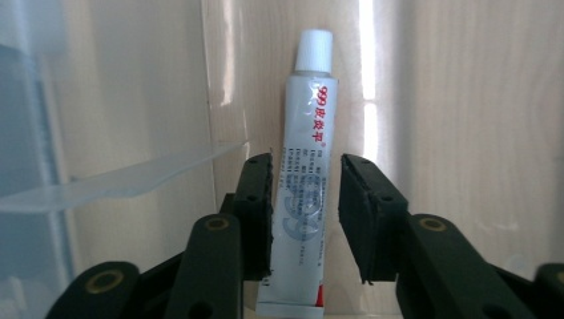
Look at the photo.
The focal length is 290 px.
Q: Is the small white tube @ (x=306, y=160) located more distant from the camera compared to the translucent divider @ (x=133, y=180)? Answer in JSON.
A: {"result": false}
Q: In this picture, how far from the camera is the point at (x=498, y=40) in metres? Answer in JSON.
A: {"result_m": 0.125}
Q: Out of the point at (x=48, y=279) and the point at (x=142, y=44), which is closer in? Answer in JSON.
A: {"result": "point at (x=142, y=44)"}
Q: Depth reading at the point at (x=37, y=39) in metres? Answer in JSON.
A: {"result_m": 0.138}
